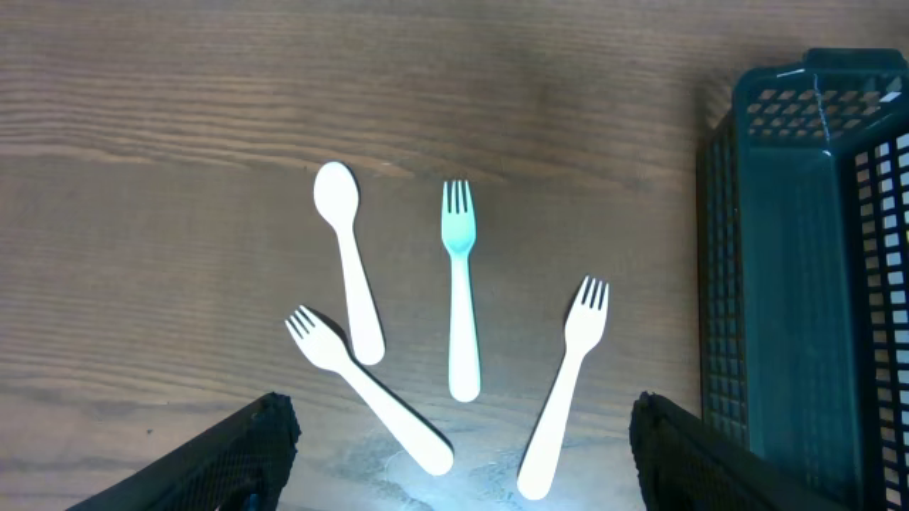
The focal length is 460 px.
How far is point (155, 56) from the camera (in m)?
0.394
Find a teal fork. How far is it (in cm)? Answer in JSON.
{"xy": [459, 222], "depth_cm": 34.7}
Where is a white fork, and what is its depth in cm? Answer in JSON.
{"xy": [320, 342], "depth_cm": 33.7}
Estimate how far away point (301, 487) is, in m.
0.327
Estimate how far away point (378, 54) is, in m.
0.381
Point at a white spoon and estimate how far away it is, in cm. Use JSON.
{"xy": [335, 193], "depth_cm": 36.0}
